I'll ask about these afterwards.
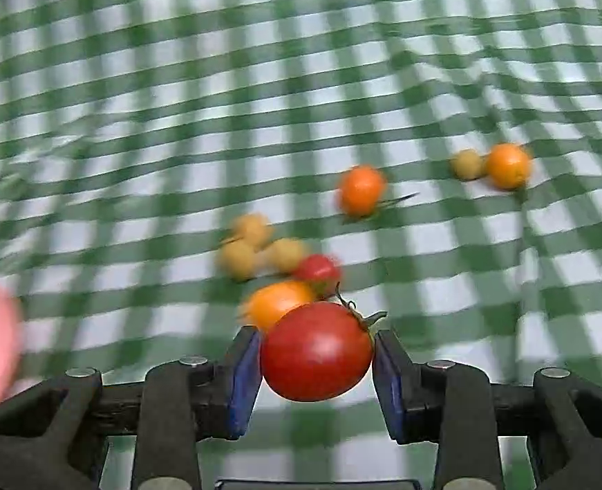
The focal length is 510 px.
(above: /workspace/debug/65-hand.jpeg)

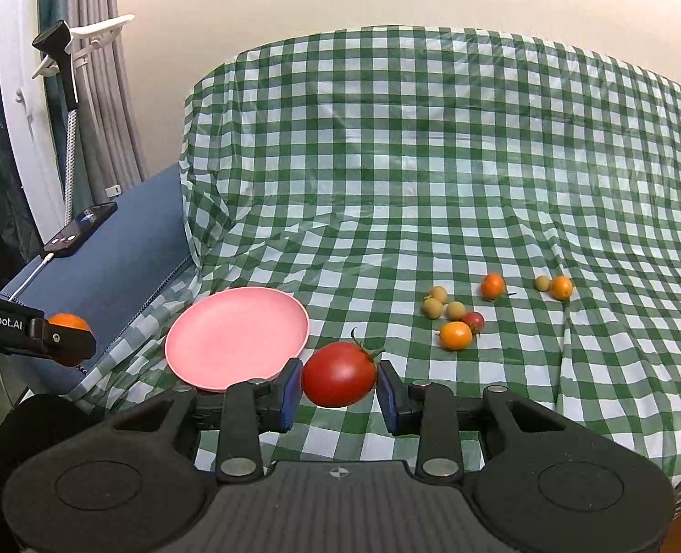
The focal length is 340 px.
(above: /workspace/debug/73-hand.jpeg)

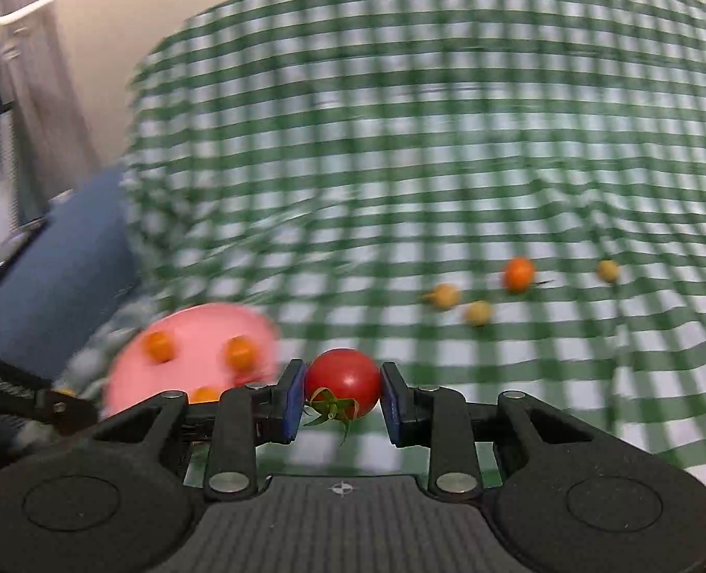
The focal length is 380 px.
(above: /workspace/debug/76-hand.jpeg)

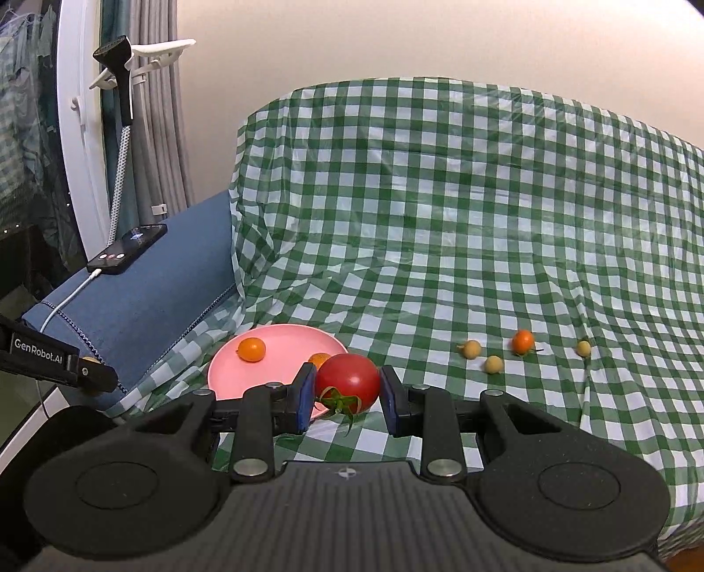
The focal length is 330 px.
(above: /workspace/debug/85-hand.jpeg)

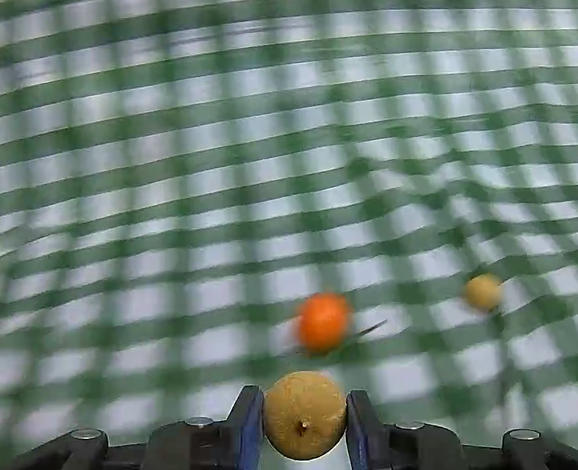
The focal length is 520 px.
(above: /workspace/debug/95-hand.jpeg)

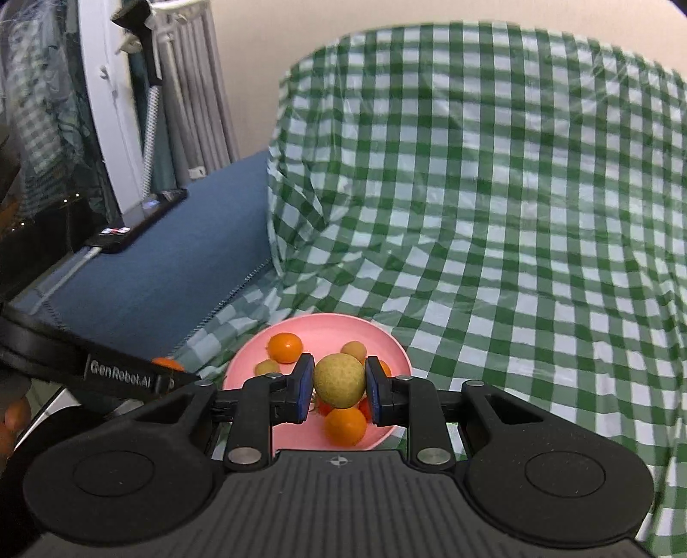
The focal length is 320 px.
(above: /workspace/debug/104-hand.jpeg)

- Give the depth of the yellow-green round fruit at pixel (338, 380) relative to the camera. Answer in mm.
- 126 mm
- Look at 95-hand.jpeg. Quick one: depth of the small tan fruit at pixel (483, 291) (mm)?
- 367 mm
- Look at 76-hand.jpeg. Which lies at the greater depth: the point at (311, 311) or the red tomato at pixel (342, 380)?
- the point at (311, 311)
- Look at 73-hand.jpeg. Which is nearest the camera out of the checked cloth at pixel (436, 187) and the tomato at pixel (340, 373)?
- the tomato
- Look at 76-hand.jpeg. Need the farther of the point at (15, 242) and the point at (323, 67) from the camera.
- the point at (323, 67)
